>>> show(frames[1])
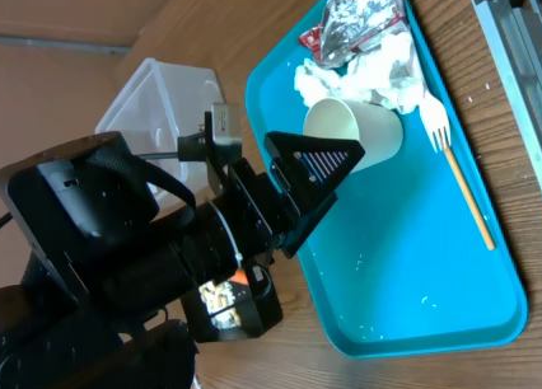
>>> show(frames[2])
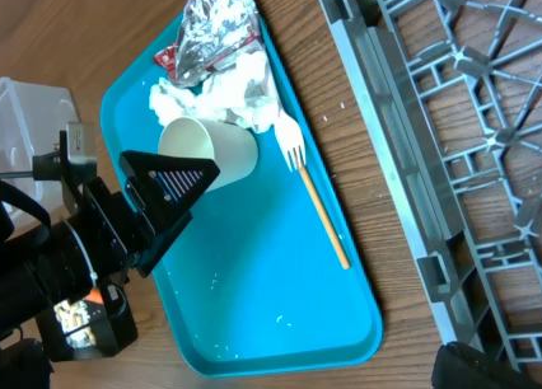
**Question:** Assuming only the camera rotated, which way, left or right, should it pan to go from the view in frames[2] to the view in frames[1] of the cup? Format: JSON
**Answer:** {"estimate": "left"}

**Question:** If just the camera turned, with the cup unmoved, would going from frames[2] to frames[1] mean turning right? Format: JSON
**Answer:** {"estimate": "no"}

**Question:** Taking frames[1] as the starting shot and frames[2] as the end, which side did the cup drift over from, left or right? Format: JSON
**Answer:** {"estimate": "right"}

